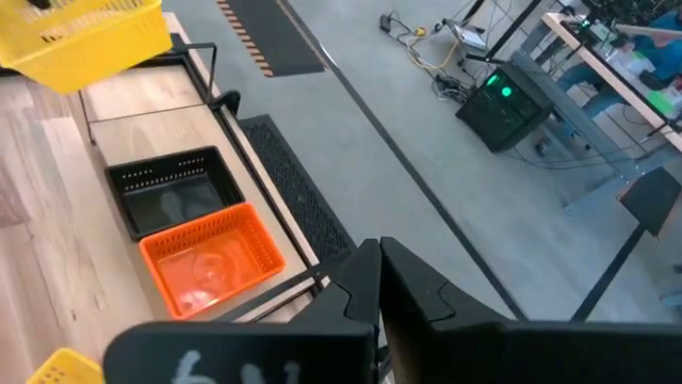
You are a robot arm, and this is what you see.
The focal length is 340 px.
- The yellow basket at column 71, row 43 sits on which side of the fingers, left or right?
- Left.
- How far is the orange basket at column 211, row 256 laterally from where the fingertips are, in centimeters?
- Left 20.8 cm.
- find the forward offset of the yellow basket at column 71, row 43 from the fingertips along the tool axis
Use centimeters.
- 24.8 cm.
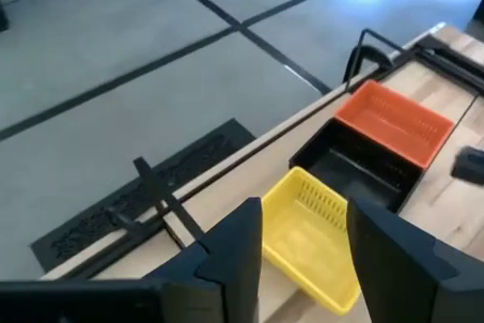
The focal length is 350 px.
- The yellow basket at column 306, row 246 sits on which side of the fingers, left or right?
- Right.
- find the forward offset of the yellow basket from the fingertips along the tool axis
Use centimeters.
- 30.3 cm.
